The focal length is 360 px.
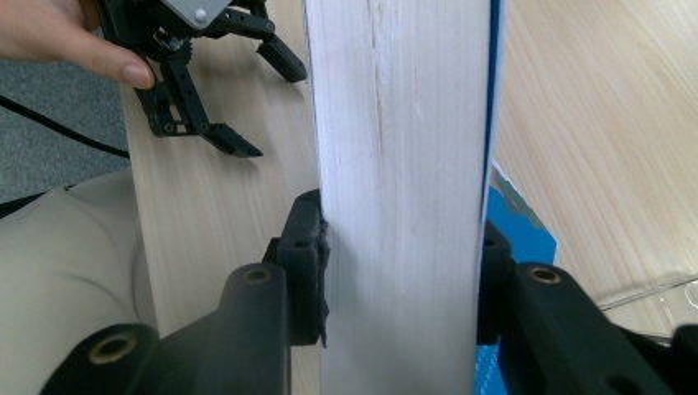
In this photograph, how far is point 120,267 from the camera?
32.8 cm

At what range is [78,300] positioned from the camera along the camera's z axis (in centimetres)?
31.4

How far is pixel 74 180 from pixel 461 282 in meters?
1.148

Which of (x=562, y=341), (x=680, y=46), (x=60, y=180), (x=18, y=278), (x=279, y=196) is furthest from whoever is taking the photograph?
(x=60, y=180)

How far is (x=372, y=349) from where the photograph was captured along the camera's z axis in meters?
0.086

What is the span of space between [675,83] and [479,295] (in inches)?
16.20

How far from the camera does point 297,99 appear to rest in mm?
309

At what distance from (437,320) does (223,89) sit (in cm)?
28.5

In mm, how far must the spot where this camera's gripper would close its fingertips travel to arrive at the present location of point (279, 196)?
183

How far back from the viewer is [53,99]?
1.008 m

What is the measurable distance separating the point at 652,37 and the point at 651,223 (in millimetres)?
198

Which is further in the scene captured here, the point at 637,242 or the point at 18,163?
the point at 18,163

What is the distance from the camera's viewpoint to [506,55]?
0.337m

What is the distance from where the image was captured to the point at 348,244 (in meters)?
0.084

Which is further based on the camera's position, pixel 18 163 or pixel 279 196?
pixel 18 163

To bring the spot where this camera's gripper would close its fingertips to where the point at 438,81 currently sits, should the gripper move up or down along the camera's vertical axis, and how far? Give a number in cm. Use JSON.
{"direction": "up", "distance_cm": 3.3}

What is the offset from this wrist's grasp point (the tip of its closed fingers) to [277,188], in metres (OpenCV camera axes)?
(-0.065, -0.016, 0.173)

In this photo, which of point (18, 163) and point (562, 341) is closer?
point (562, 341)

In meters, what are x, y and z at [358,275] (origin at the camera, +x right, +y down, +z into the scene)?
(0.003, 0.018, 0.085)

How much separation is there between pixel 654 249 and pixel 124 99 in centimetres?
45.9

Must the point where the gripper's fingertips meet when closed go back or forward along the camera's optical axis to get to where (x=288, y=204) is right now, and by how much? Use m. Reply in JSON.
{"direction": "forward", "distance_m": 0.170}

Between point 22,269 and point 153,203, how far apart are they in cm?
15.1

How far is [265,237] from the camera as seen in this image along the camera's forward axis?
27.4 cm

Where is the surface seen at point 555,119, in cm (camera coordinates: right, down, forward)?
(18.9, -7.2, 32.2)

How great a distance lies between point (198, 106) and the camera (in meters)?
0.238

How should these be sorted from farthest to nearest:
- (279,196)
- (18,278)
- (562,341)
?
(18,278) → (279,196) → (562,341)

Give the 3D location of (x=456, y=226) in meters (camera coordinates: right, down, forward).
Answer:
(0.024, 0.006, 0.079)
